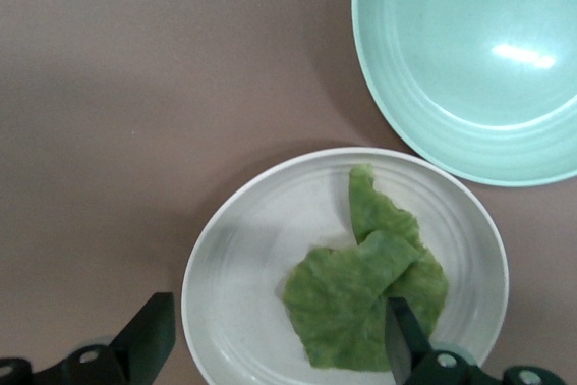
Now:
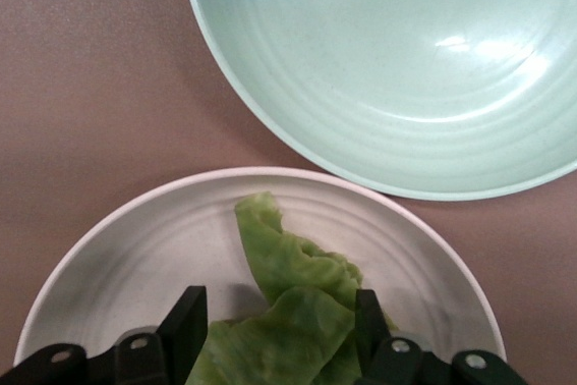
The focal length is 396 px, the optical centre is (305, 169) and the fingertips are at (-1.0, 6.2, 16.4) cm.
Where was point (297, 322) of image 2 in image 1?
[378, 254]
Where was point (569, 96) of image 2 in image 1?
out of view
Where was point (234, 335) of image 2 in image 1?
[332, 258]
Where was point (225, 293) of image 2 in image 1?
[325, 229]
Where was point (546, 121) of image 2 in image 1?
[563, 138]
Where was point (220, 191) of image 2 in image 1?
[338, 160]
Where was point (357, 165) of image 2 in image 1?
[433, 151]
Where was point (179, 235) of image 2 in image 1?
[298, 186]
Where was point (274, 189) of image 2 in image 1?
[374, 162]
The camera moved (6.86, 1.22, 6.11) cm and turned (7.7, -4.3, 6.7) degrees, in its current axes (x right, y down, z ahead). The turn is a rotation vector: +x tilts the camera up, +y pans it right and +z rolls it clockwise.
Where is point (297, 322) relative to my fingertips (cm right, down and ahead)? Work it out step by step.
Same point in image 1: (378, 254)
Lens distortion: small
Corrected for the turn = (378, 254) rotated by (-7.7, 4.3, -6.7) degrees = (426, 302)
Parallax in x = 426 - 297 = 129 px
Pixels from centre = 426 - 305 = 121 px
Depth = (focal length · move right - pixels from centre · move ahead) / parallax = (396 · 6.86 - 121 · 6.11) / 129 = (2716.56 - 739.31) / 129 = 1977.25 / 129 = 15.3 cm
Right of the camera = (x - centre x) · depth / focal length = (297 - 305) · 15.3 / 396 = -0.3 cm
Down from the camera = (y - centre y) · depth / focal length = (322 - 169) · 15.3 / 396 = 5.9 cm
Offset = (right, down, depth) - fingertips = (-0.3, 5.9, 15.3) - (-1.0, 6.2, 16.4) = (0.7, -0.3, -1.1) cm
If I closed now, would that point be between the fingertips? yes
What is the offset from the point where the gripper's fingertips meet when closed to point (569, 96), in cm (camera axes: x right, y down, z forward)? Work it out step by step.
Same point in image 1: out of view, so can't triangulate
Depth by eye ≈ 15.3 cm
Right of the camera = (x - centre x) · depth / focal length = (569 - 305) · 15.3 / 396 = 10.2 cm
Down from the camera = (y - centre y) · depth / focal length = (96 - 169) · 15.3 / 396 = -2.8 cm
Offset = (right, down, depth) - fingertips = (10.2, -2.8, 15.3) - (-1.0, 6.2, 16.4) = (11.2, -9.0, -1.1) cm
If I closed now, would that point be between the fingertips? no
